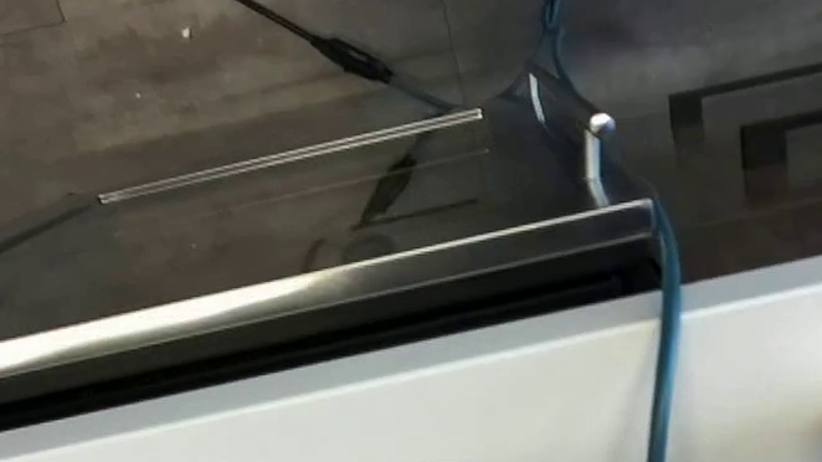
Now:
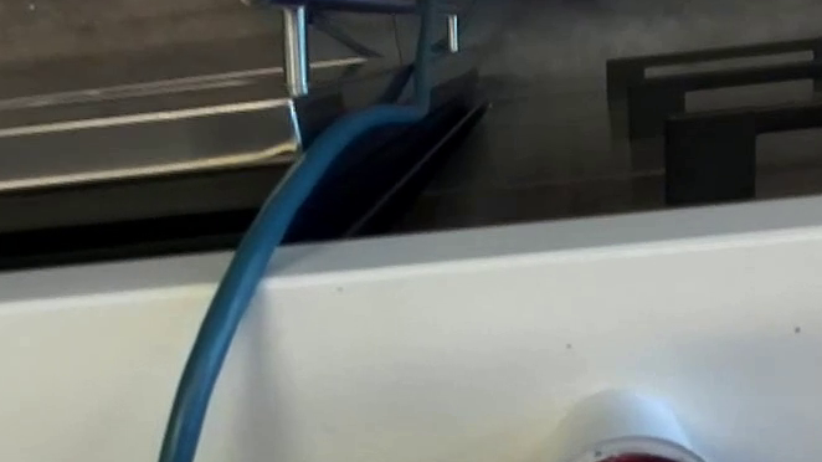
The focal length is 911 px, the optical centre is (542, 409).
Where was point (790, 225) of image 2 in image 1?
out of view
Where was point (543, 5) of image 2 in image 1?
[585, 47]
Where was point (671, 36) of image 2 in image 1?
[695, 61]
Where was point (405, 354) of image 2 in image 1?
[762, 348]
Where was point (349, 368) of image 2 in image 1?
[727, 361]
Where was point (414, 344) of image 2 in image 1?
[767, 342]
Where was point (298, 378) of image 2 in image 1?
[696, 371]
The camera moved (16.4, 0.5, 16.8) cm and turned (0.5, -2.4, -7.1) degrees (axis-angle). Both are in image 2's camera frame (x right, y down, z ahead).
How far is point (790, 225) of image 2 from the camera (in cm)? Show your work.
Match in image 1: out of view, so can't triangulate
Estimated depth ≈ 24.9 cm
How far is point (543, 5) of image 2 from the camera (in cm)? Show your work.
Match in image 1: (585, 47)
Lens distortion: small
Without the rotation = (585, 47) rotated by (-0.5, 2.4, 7.1) degrees = (667, 65)
Shift in x = 667 - 543 = 124 px
Pixels from centre = 667 - 542 = 125 px
Depth = (focal length · move right - pixels from centre · move ahead) / shift = (911 · 16.4 - 125 · 16.8) / 124 = (14940.4 - 2100) / 124 = 12840.4 / 124 = 103.6 cm
